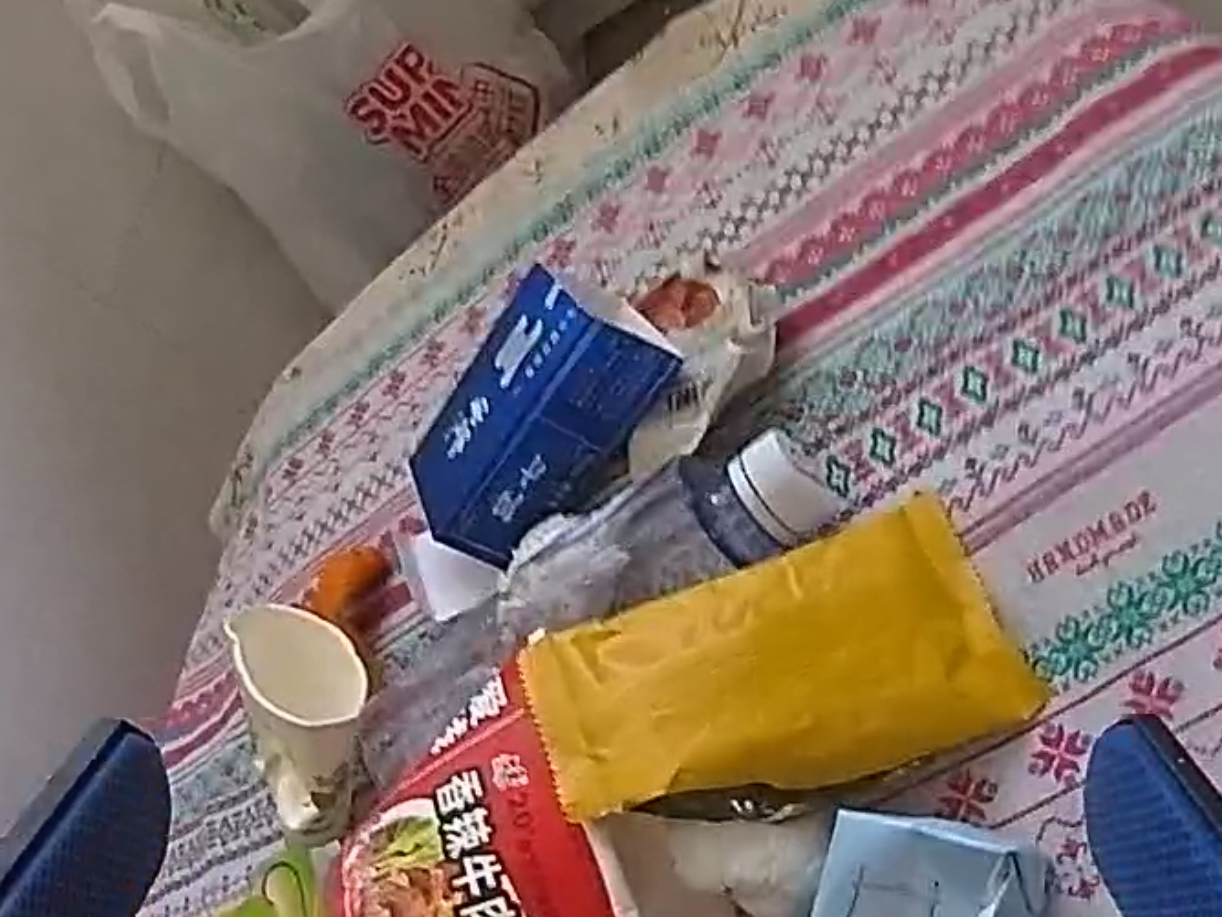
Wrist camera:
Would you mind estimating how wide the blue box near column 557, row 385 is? around 62 mm
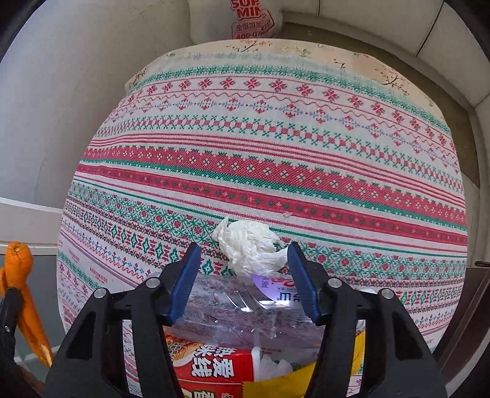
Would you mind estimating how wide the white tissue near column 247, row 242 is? around 40 mm
